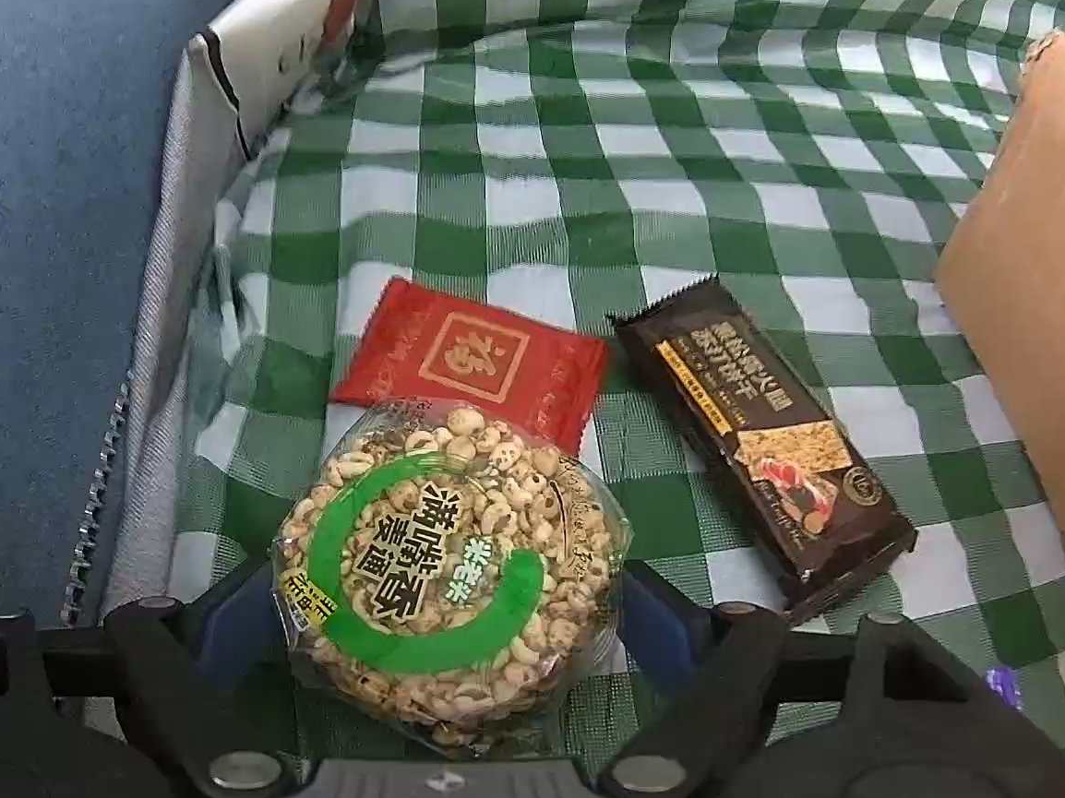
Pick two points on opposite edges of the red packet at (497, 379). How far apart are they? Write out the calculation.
Physical size ≈ 7.9 cm
Edge pixels: (361, 338), (593, 408)
Size in pixels = √((593 − 361)² + (408 − 338)²) = 242 px
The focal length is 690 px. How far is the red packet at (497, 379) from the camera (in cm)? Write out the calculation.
Distance = focal length × physical size / size in pixels = 690 × 7.9 / 242 = 22.5 cm
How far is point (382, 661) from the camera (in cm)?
13.2
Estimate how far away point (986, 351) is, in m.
0.21
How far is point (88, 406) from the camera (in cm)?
17.0
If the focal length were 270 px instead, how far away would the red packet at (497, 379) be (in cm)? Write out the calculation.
Distance = focal length × physical size / size in pixels = 270 × 7.9 / 242 = 8.8 cm
